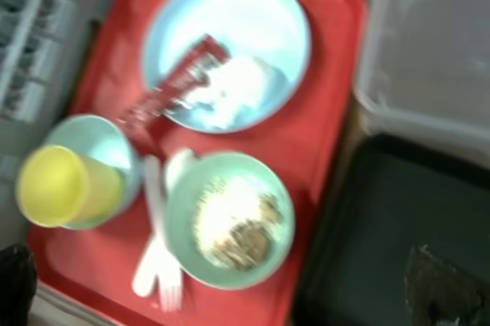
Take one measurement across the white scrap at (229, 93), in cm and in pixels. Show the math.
Physical span ~ 8.9 cm
Endpoints: (204, 119), (263, 60)
Apparent span = sqrt((263 - 204)**2 + (119 - 60)**2) = 83 px
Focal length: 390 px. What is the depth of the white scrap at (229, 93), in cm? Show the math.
Distance = focal length * physical span / apparent span = 390 * 8.9 / 83 = 41.8 cm
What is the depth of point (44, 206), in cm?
36.9
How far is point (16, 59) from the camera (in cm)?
39.4
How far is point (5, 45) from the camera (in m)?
0.51
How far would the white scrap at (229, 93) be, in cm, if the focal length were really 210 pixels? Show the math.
Distance = focal length * physical span / apparent span = 210 * 8.9 / 83 = 22.5 cm
